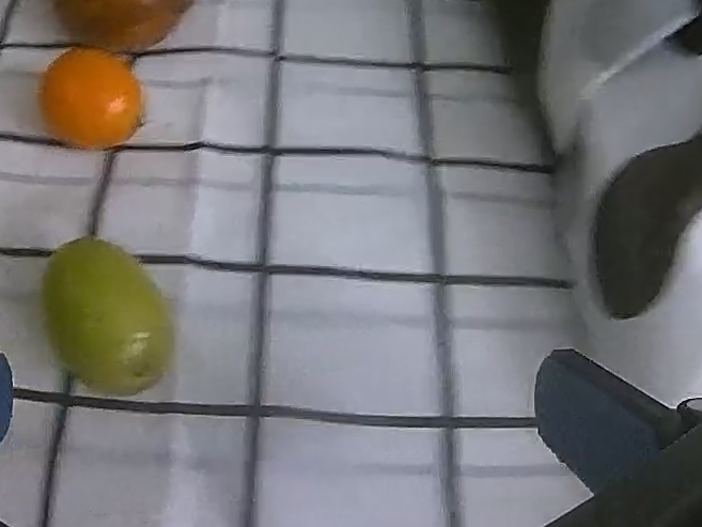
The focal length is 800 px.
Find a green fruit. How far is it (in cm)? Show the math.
Location: (111, 326)
Edge pixels: (62, 246), (147, 388)
Span in the image = sqrt((147 - 62)^2 + (388 - 246)^2) = 165 px
Physical span ≈ 3.8 cm
Distance from the camera = focal length * physical span / span in the image = 800 * 3.8 / 165 = 18.4 cm
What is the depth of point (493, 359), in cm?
19.3
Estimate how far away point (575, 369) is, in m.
0.117
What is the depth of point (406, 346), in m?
0.194
